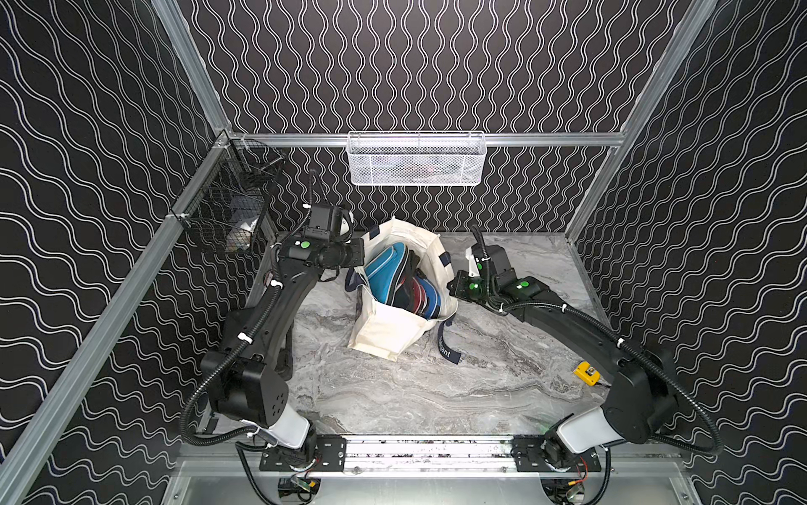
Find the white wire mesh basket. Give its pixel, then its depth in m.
(417, 157), 1.296 m
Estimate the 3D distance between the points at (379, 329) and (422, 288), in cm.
18.3
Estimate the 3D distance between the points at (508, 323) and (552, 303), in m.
0.462
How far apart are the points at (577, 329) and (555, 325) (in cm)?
3.5
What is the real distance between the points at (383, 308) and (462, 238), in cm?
62.0
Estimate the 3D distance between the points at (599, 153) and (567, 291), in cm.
45.4
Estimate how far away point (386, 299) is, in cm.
76.9
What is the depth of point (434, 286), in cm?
93.7
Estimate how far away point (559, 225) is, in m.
1.240
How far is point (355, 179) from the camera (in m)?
0.920
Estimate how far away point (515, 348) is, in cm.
93.9
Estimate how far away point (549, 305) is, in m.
0.547
